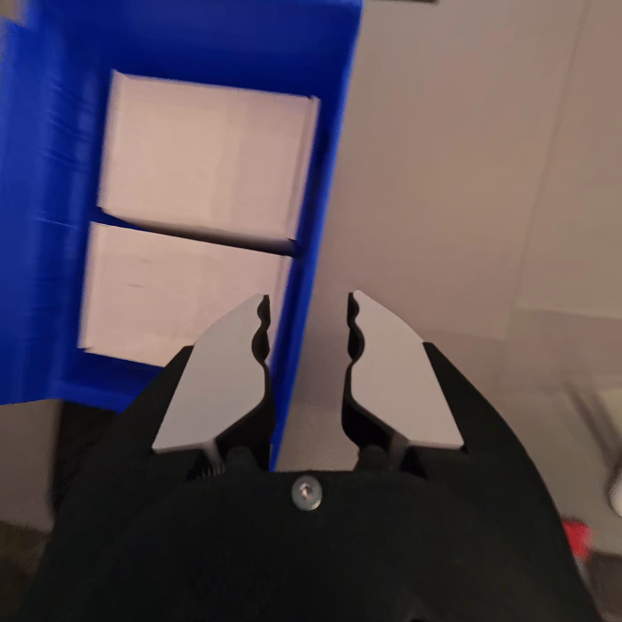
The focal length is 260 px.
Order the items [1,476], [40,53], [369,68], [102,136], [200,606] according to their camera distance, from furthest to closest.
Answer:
[1,476] → [369,68] → [102,136] → [40,53] → [200,606]

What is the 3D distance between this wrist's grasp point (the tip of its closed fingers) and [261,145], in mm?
132

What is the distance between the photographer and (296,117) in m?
0.191

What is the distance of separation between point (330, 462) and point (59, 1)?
41.2cm

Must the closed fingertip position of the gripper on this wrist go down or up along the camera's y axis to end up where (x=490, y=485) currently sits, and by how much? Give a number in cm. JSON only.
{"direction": "down", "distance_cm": 4.3}

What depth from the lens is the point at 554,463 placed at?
285 millimetres

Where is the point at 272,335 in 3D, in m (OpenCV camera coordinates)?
(-0.029, 0.019, 0.201)

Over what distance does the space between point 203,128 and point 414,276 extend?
0.215 metres

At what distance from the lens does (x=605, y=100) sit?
228 mm

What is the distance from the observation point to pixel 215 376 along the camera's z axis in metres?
0.081

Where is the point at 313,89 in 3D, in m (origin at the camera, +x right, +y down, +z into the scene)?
(0.002, -0.164, 0.194)

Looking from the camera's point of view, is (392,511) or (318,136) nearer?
(392,511)

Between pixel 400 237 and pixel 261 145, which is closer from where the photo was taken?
pixel 261 145

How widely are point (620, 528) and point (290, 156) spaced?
51.2cm

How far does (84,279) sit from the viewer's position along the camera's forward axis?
0.742ft

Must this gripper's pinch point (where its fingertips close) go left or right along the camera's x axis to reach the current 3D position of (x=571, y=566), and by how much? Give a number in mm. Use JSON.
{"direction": "right", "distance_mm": 46}

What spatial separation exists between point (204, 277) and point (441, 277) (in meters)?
0.213

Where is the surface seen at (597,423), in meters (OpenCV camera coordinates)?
(0.306, 0.120, 0.279)

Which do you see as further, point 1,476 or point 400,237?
point 1,476

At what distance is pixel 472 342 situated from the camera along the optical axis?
25.1 centimetres

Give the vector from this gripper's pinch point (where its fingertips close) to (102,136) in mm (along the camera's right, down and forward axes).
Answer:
(-172, -138, 72)

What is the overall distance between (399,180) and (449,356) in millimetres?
174

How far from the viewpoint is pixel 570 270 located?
25.0 centimetres

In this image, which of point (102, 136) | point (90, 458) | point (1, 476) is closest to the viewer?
point (90, 458)

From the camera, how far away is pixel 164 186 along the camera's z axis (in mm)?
202

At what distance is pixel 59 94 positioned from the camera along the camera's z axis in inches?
7.25

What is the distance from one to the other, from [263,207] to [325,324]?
121 millimetres
